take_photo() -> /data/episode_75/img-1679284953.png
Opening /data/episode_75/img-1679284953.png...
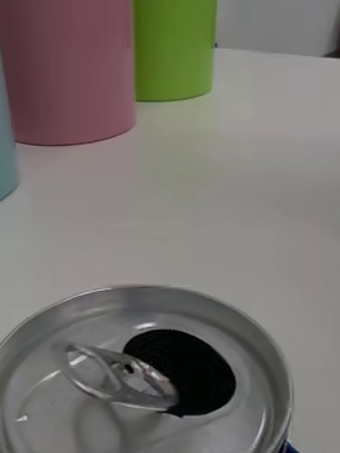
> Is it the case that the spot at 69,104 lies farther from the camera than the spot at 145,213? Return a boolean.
True
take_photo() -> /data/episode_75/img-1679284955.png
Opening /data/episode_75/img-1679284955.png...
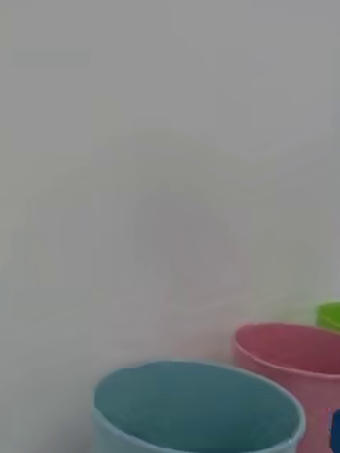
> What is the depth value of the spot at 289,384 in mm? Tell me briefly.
Estimated at 448 mm.
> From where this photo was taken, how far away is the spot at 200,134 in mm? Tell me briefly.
Roughly 537 mm from the viewpoint.
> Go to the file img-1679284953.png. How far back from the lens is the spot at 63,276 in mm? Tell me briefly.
Maybe 291 mm.
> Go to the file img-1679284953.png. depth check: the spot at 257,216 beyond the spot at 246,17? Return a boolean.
False
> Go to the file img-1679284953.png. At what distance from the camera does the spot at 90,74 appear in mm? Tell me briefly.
483 mm from the camera.
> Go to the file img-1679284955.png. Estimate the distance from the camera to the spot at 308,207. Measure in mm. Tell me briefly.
679 mm from the camera.
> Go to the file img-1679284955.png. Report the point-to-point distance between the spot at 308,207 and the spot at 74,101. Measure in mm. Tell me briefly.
About 371 mm, straight-line.
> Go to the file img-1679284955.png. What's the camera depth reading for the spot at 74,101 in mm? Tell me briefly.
It's about 437 mm away.
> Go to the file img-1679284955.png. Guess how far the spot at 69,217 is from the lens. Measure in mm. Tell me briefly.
446 mm from the camera.
